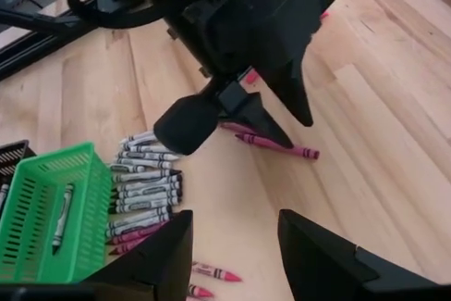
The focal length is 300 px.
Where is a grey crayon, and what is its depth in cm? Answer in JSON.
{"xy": [164, 165], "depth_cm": 35.0}
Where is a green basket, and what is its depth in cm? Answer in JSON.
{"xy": [24, 262], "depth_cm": 33.8}
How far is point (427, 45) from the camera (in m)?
0.312
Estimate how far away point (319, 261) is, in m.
0.076
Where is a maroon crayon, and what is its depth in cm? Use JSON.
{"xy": [254, 142], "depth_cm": 32.6}
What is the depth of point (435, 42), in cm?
31.1
